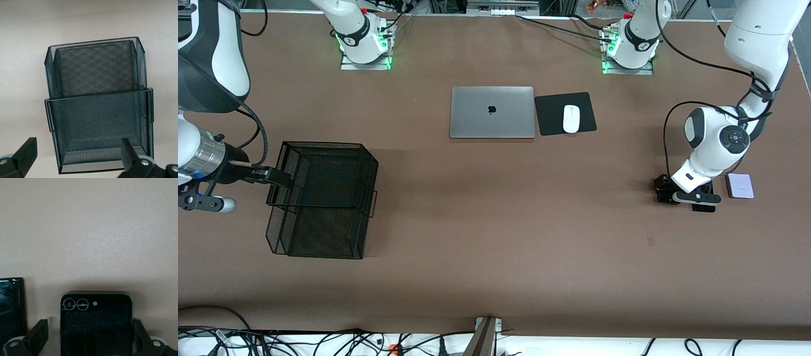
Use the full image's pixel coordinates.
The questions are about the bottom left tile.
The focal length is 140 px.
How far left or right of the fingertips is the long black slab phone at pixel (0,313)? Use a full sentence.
The lateral offset of the long black slab phone at pixel (0,313) from the gripper fingertips is 9.4 cm to the left.

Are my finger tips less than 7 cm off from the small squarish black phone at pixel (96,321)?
yes

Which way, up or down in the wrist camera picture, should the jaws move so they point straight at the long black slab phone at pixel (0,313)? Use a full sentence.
In the camera picture, the vertical way to aim at the long black slab phone at pixel (0,313) is up.

